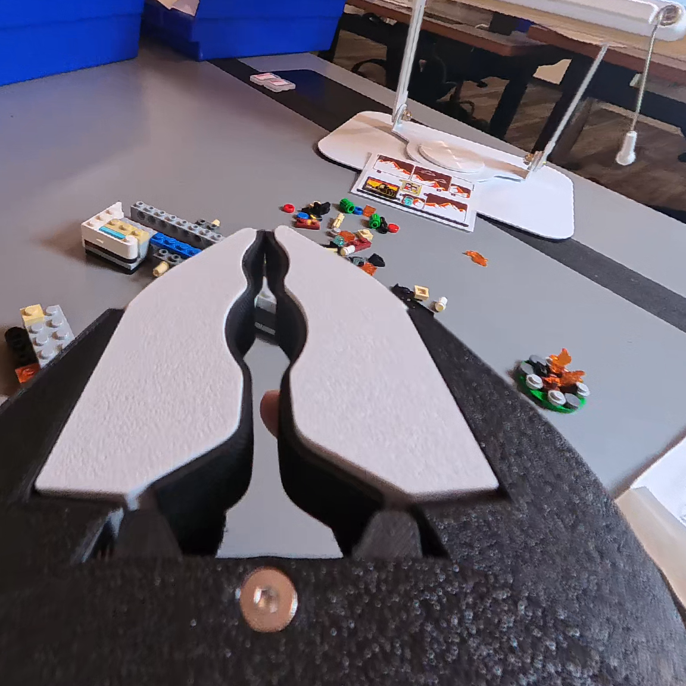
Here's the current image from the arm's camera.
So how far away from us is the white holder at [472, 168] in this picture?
44.5 cm
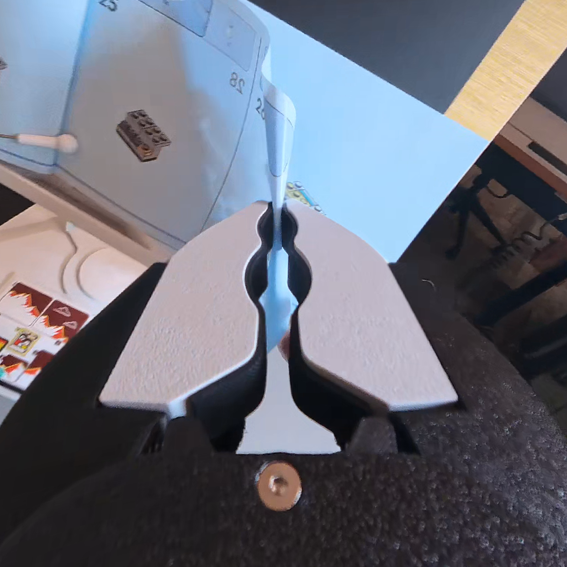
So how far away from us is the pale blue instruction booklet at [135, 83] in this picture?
16.1 cm
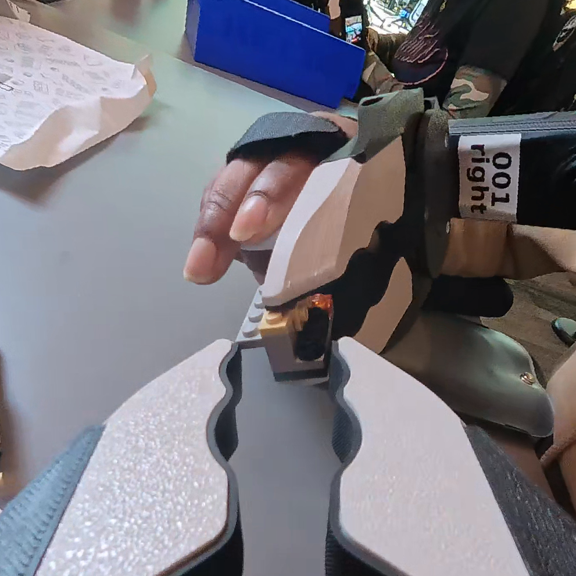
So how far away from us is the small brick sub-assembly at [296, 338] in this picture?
13.5 cm
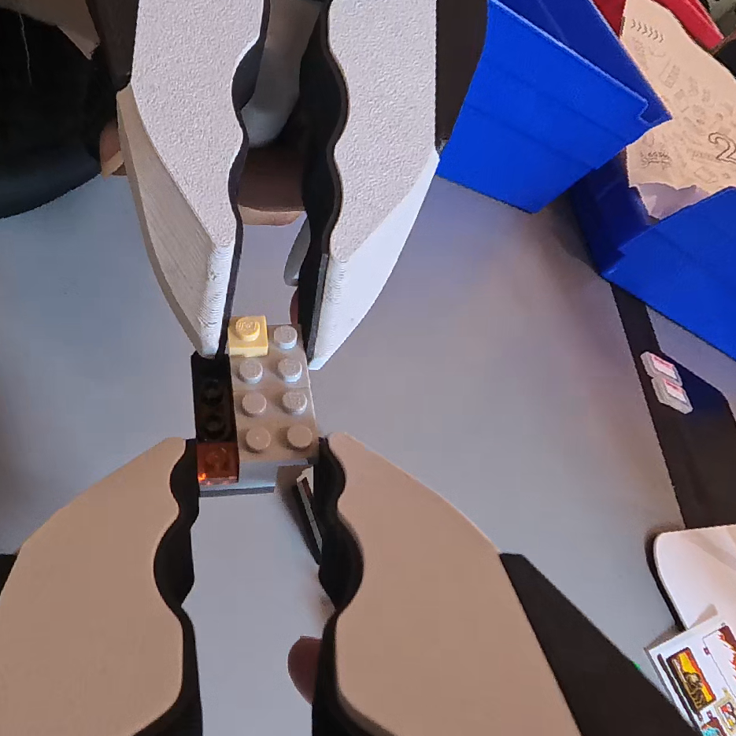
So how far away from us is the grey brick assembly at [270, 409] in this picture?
12.6 cm
